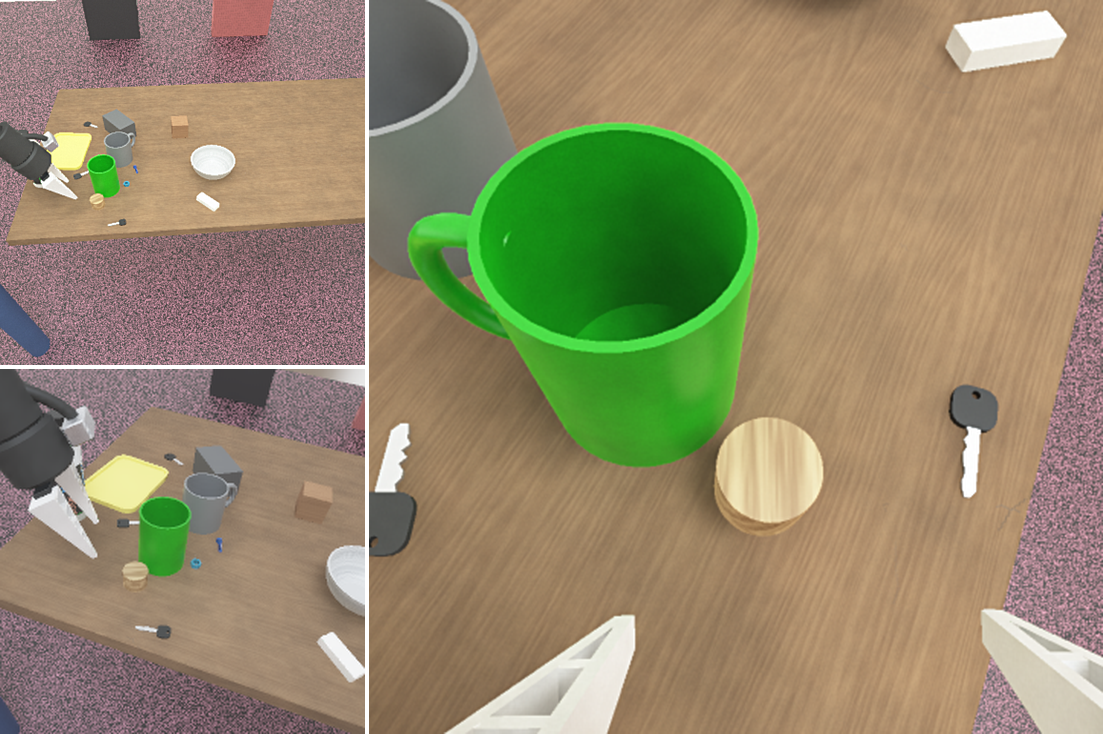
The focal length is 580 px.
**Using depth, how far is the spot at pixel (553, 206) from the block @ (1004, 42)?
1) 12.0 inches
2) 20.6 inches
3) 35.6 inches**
1)

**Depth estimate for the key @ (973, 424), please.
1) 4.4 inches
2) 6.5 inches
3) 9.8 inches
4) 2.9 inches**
3)

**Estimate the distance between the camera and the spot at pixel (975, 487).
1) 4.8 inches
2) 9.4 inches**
2)

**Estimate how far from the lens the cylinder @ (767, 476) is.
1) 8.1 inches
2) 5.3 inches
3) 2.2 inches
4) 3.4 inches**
1)

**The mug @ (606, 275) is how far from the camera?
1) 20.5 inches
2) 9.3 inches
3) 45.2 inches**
2)

